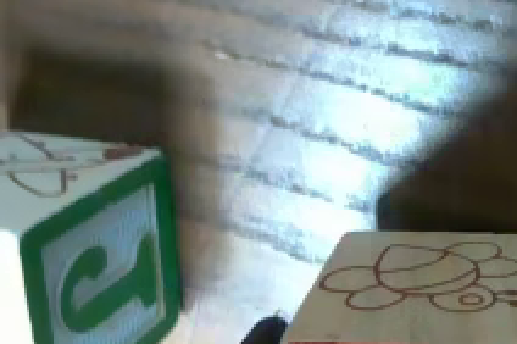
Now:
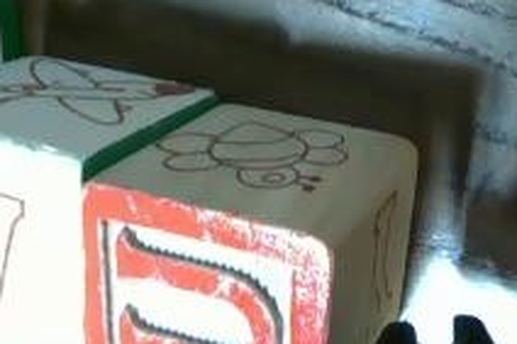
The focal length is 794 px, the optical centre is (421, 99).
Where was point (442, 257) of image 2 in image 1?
hidden
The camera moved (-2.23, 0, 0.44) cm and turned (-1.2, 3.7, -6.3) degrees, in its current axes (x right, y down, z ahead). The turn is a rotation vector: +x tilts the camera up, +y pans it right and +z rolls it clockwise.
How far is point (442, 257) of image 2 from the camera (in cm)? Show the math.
Same point in image 1: hidden, so can't triangulate
Depth by eye ≈ 10.8 cm
